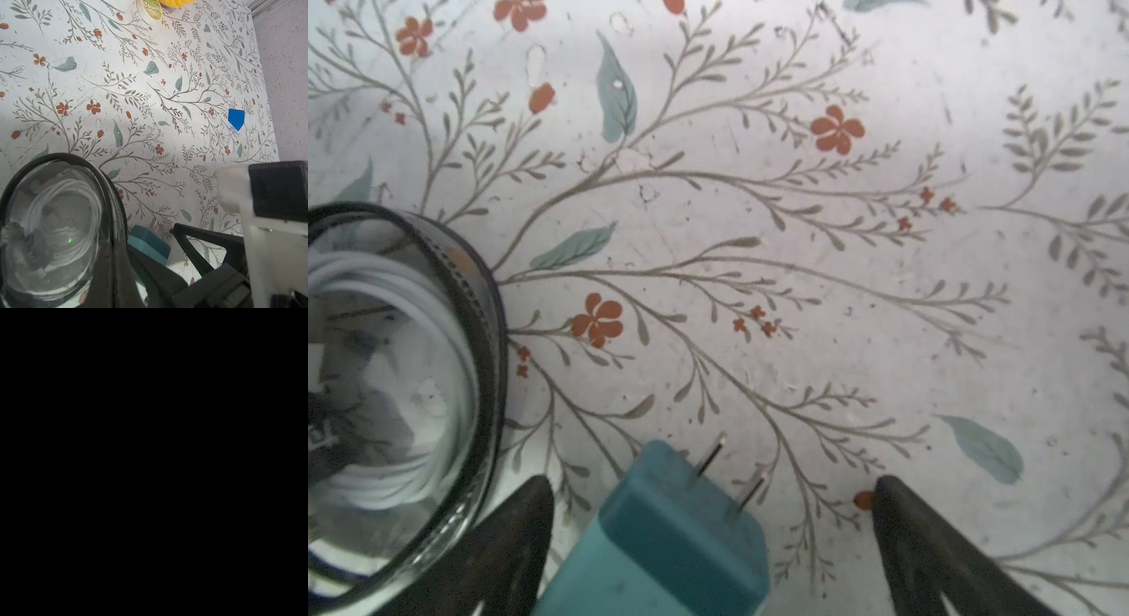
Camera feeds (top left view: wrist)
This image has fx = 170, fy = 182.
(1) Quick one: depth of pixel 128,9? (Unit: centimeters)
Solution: 24.4
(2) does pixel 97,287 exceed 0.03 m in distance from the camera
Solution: Yes.
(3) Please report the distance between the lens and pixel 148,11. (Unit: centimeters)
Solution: 25.7
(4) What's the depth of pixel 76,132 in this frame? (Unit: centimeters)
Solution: 16.2
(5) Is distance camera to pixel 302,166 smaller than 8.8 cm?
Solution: No.
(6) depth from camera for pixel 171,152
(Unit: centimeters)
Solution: 25.4
